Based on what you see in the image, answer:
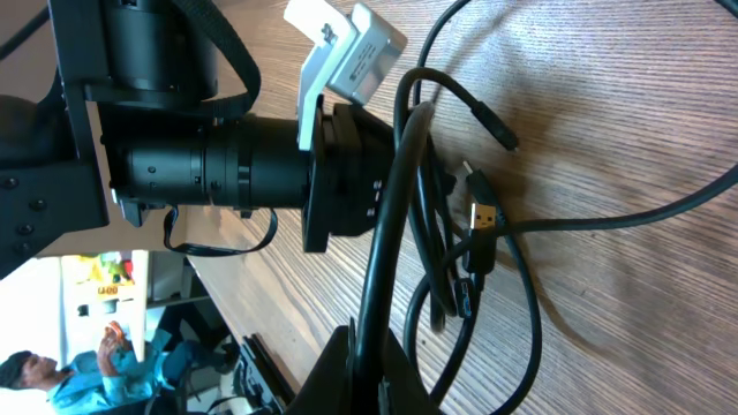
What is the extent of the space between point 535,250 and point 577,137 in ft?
0.23

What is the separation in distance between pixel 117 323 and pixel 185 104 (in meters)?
2.35

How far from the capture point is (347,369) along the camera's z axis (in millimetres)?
70

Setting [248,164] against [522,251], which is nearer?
[248,164]

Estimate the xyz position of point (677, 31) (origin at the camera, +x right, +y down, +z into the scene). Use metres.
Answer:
(0.147, -0.082, 0.174)

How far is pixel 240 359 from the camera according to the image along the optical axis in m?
0.55

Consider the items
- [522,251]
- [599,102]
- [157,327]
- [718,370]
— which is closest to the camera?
[718,370]

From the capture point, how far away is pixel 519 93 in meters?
0.23

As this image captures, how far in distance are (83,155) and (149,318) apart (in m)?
2.52

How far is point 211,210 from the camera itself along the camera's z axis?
69.4cm

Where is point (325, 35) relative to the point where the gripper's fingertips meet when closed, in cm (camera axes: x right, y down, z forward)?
(-1.9, -11.6, 8.2)

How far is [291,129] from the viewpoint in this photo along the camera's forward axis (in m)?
0.22

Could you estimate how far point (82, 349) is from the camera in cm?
218.3

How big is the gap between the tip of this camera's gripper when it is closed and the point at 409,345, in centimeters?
16.5

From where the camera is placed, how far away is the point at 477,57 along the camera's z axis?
0.26 m

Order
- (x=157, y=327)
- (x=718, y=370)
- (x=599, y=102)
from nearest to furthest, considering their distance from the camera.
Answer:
(x=718, y=370) < (x=599, y=102) < (x=157, y=327)

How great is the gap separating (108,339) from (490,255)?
241.1 cm

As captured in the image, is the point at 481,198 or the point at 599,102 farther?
the point at 481,198

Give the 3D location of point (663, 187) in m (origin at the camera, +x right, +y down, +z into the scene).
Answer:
(0.145, -0.009, 0.180)

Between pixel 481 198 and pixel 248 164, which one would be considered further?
pixel 481 198

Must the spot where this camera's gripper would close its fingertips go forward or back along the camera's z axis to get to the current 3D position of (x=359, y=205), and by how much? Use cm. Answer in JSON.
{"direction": "forward", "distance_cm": 12.6}

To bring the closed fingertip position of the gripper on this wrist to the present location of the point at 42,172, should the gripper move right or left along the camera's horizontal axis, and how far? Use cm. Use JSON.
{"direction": "left", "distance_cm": 14.1}

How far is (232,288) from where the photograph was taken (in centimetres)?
62.6

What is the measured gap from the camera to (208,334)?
248.6 cm

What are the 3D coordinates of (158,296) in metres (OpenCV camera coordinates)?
(-1.281, 0.560, 2.301)

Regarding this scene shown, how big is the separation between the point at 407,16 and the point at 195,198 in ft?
0.72
